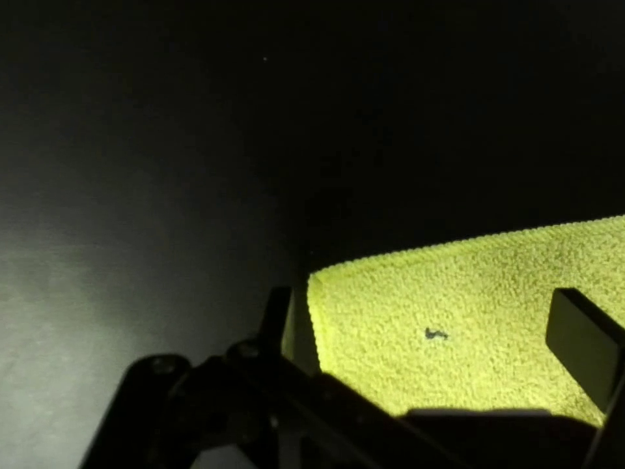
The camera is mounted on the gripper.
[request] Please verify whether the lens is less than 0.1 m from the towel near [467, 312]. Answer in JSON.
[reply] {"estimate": false}
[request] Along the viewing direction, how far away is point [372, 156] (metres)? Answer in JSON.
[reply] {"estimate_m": 0.171}
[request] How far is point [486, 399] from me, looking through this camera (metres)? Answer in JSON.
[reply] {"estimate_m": 0.188}
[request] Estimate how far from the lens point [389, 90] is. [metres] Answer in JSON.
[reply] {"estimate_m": 0.166}
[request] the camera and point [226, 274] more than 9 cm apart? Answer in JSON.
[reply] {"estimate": true}
